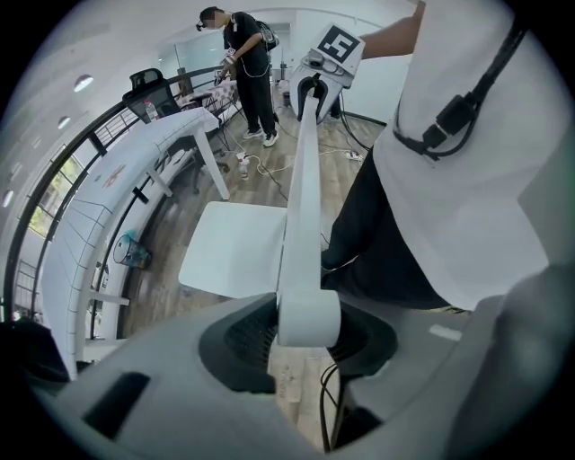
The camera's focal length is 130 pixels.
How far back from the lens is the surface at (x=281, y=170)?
4.5 feet.
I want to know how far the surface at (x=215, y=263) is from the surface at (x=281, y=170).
3.9 feet.
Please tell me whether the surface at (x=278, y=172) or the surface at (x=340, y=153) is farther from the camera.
The surface at (x=340, y=153).
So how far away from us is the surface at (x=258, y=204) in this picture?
3.8 feet.
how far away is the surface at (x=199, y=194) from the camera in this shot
3.9 feet.
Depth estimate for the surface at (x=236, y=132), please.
5.9 feet.
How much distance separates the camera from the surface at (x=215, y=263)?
1.6 feet.
